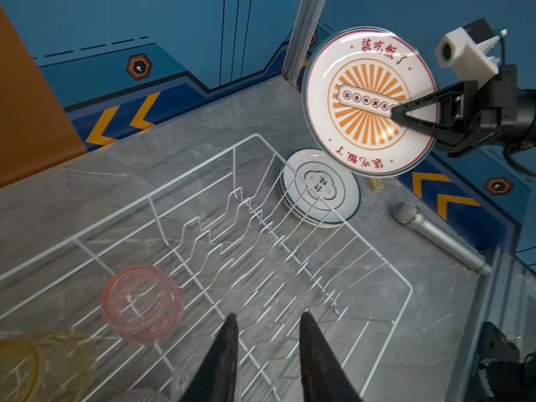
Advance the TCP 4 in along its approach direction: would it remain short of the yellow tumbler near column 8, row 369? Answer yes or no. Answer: No.
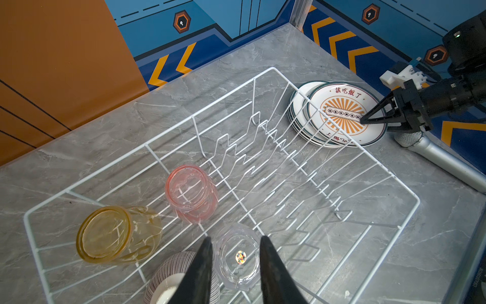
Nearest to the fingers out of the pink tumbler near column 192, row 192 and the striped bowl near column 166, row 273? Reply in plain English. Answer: The pink tumbler is nearer.
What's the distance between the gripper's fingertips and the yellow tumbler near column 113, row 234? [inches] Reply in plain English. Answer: It's 8.0 in.
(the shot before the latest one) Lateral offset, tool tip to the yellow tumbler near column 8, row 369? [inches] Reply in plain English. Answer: For the yellow tumbler near column 8, row 369: 8.6 in to the left.
